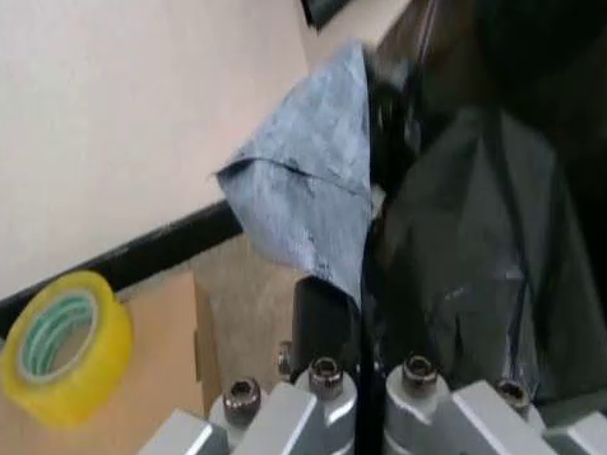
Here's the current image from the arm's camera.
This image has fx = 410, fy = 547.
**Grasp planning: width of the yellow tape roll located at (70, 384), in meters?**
approximately 0.125 meters

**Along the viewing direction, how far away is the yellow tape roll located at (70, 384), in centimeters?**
approximately 39.5 centimeters

